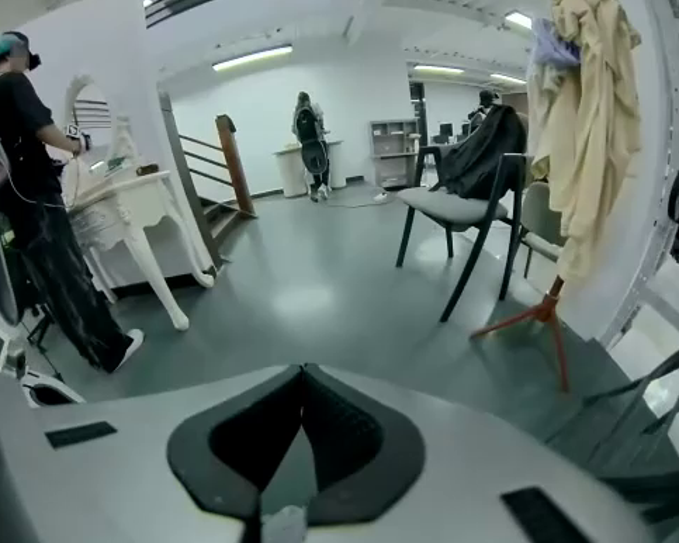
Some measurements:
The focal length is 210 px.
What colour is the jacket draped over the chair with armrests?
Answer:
Black
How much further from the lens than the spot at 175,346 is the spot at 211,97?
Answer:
1613 mm
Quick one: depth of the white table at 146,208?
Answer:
721 mm
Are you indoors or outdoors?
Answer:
Indoors
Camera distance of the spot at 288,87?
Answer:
2640 mm
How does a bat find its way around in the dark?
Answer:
Many bats use echolocation, making high-pitched calls and listening for the echoes.
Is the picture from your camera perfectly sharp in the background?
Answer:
No, the background looks somewhat soft and lacks fine detail.
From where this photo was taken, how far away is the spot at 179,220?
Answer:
973 mm
